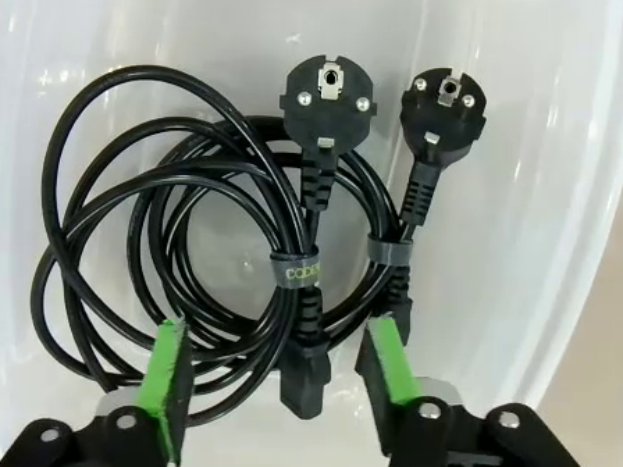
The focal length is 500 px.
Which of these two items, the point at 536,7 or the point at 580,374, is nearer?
the point at 536,7

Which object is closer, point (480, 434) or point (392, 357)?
point (480, 434)

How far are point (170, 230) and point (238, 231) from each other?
3.4 cm

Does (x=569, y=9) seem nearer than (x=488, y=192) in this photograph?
Yes

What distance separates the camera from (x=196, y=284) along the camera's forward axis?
0.239 meters

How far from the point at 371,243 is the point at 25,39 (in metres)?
0.170

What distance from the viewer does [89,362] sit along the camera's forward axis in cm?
19.7

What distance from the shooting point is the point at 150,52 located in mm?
211

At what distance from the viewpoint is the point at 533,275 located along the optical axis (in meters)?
0.176

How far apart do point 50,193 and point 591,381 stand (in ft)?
1.208

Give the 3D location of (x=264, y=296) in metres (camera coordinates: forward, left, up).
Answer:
(0.255, 0.023, -0.032)

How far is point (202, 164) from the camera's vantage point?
7.63 inches

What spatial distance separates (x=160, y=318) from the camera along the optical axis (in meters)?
0.232

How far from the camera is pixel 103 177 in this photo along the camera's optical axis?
0.215 m

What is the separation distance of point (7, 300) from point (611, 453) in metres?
0.463

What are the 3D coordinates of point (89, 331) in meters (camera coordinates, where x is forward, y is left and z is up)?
(0.201, 0.095, -0.043)

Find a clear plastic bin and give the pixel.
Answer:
(518, 42)

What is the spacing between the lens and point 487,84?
0.226m
